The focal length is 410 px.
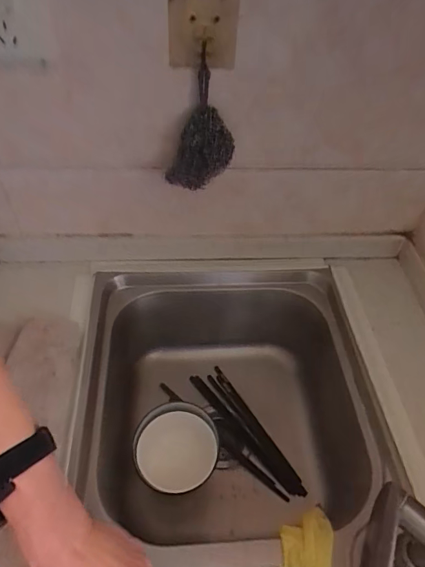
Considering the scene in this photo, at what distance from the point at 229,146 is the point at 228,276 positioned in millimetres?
235

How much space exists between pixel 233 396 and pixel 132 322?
222 millimetres

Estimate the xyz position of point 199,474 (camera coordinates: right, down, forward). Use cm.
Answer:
(-1.7, 25.5, 54.7)

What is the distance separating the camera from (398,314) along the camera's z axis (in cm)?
63.7

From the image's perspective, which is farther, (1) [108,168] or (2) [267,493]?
(2) [267,493]

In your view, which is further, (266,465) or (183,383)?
(183,383)

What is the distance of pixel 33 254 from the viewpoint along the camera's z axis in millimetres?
658

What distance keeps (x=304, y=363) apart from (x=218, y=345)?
15.4cm

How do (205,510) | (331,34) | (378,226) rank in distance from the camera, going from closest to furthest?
(331,34), (205,510), (378,226)

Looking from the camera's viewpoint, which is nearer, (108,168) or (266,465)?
(108,168)

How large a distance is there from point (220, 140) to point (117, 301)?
0.30 meters

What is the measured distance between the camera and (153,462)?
0.55 m

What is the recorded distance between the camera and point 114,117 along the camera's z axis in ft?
1.67

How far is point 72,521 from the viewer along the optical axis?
1.031 feet

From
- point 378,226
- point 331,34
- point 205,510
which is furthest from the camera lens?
point 378,226

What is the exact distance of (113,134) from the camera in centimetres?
52.7

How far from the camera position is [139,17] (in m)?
0.41

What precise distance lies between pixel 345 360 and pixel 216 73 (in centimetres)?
41.1

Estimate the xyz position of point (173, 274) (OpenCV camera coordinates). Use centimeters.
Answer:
(-6.3, -1.5, 65.7)

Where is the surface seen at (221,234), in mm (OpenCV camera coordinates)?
(15, -80, 660)

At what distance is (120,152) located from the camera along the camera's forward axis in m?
0.54

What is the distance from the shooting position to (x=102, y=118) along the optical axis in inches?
20.35

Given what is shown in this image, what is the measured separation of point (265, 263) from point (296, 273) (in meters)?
0.06
